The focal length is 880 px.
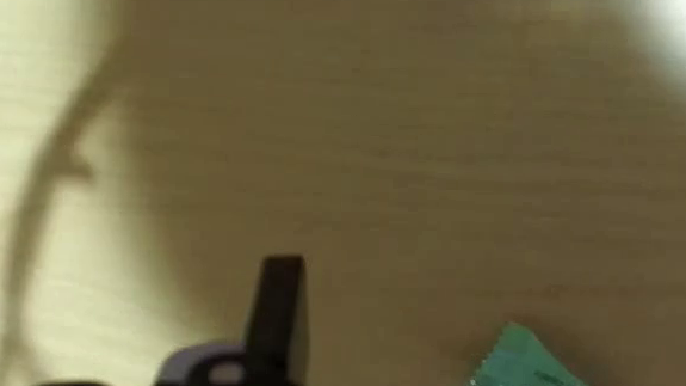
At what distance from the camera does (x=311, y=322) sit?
0.871ft

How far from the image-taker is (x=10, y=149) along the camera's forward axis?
0.295 meters

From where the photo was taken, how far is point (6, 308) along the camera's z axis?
0.289 m

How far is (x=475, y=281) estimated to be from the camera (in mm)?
255

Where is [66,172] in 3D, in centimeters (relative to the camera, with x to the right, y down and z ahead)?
(-9.0, -0.7, 28.9)

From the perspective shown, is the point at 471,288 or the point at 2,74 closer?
the point at 471,288

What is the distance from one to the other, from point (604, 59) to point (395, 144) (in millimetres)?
66

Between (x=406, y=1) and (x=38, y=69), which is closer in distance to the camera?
(x=406, y=1)

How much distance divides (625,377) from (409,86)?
10.5 cm

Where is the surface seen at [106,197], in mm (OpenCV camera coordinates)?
(-76, 2, 285)

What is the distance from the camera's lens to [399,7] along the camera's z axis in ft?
0.881

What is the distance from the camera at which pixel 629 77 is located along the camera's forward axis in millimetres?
250

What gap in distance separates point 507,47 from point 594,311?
81 mm

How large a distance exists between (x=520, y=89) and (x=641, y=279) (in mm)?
65

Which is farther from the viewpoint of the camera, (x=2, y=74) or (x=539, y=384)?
(x=2, y=74)

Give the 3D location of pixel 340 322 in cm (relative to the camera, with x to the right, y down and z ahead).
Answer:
(-0.1, 3.9, 26.3)

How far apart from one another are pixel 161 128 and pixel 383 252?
8.3cm

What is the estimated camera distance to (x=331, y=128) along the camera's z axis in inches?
10.63

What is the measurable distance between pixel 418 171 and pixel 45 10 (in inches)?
5.42

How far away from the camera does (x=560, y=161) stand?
25.2 cm

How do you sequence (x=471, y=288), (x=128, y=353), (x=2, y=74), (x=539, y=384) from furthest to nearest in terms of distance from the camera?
1. (x=2, y=74)
2. (x=128, y=353)
3. (x=471, y=288)
4. (x=539, y=384)

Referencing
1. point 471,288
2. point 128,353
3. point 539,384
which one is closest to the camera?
point 539,384

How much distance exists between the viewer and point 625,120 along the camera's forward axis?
9.79 inches
